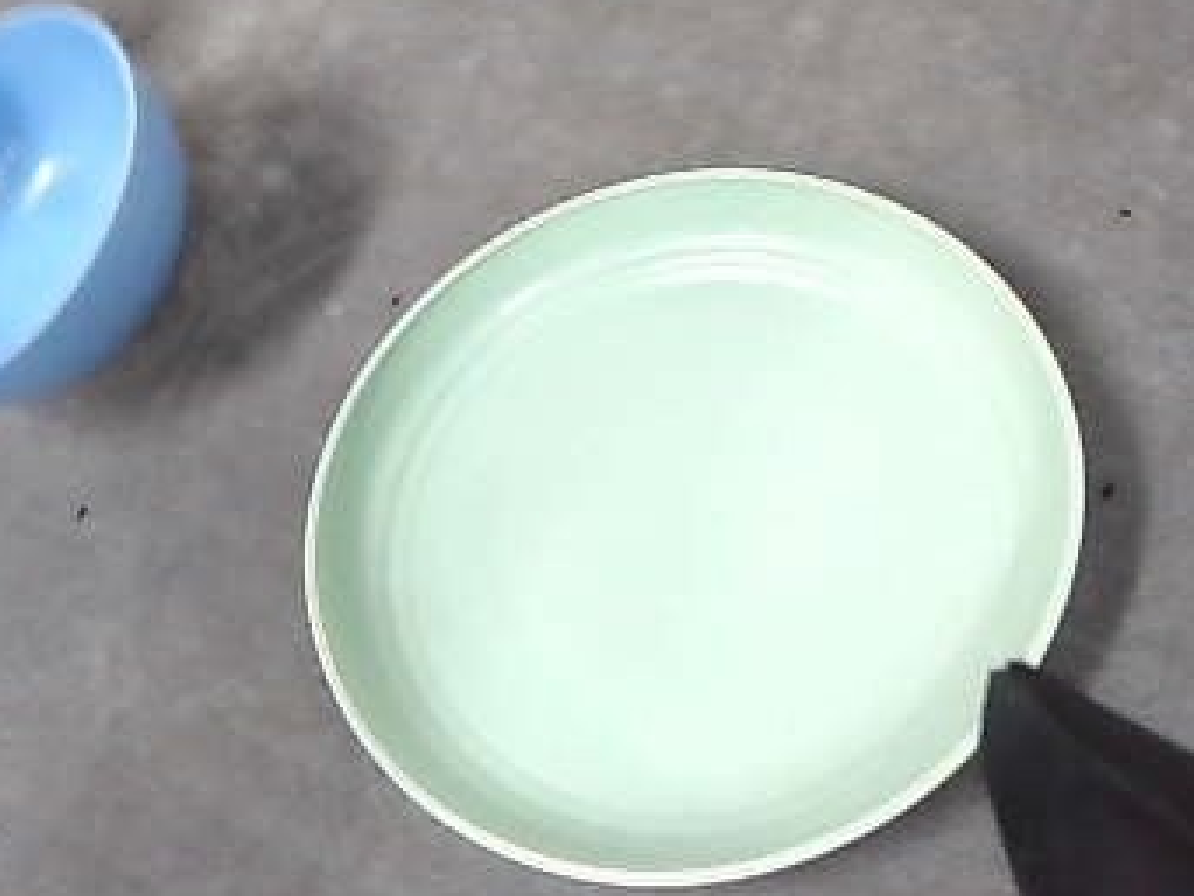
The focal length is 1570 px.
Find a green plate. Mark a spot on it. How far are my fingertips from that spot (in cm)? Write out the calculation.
Where the fingertips would meet: pixel (415, 717), depth ≈ 12.3 cm
Green plate: pixel (698, 498), depth ≈ 41.8 cm
Forward = object depth - fingertip depth = 41.8 - 12.3 = 29.5 cm
Right of the fingertips ≈ 7.7 cm
Down from the fingertips ≈ 1.3 cm
Total distance = sqrt(forward^2 + right^2 + down^2) = sqrt(29.5^2 + 7.7^2 + 1.3^2) = 30.5 cm
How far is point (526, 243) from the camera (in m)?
0.458
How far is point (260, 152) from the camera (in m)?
0.556
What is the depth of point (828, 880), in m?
0.361
